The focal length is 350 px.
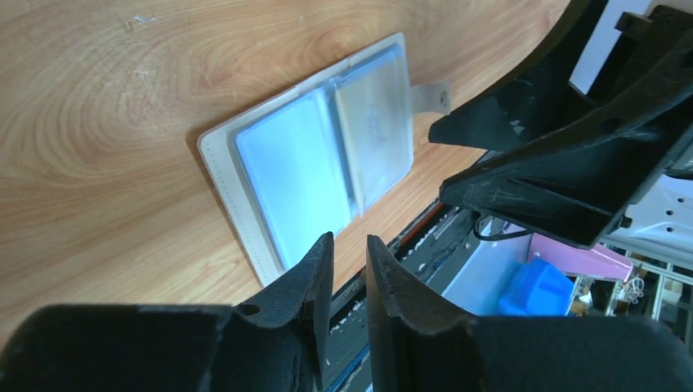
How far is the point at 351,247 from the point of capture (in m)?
0.269

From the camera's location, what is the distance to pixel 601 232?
0.172 m

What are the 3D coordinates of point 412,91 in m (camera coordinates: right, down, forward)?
(0.045, -0.082, 0.266)

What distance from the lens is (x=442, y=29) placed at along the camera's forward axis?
27.5cm

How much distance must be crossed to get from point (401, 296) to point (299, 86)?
0.134 m

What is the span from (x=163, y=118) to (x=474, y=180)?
14.8 centimetres

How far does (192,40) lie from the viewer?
0.139m

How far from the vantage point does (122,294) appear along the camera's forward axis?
0.147m

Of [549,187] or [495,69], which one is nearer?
[549,187]

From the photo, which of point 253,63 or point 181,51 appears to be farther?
point 253,63

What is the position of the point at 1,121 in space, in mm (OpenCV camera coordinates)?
(-106, -24, 105)

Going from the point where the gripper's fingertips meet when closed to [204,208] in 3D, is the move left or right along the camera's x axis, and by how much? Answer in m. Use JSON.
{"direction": "left", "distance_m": 0.068}

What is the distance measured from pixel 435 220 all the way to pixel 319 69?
23.8 cm

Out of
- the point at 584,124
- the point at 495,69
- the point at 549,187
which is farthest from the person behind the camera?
the point at 495,69

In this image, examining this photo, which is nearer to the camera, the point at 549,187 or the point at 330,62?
the point at 549,187

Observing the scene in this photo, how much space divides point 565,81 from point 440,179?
15.9cm

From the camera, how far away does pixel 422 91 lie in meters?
0.275

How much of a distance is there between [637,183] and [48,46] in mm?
229

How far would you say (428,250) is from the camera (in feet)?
1.261

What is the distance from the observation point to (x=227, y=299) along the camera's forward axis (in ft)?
0.629

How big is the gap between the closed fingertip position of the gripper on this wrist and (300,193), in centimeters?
6.0

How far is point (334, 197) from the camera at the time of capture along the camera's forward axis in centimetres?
22.2

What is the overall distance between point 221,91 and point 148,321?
14.1 cm

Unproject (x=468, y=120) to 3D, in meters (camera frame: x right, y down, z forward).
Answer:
(0.076, -0.052, 0.232)

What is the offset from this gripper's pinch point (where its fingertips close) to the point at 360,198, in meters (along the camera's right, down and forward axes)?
(0.007, -0.018, 0.091)

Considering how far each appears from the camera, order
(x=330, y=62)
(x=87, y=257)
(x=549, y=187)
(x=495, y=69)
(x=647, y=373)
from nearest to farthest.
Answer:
(x=647, y=373) → (x=87, y=257) → (x=549, y=187) → (x=330, y=62) → (x=495, y=69)

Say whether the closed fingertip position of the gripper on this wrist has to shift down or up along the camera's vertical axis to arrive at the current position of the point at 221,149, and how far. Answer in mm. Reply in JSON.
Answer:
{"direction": "up", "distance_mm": 40}
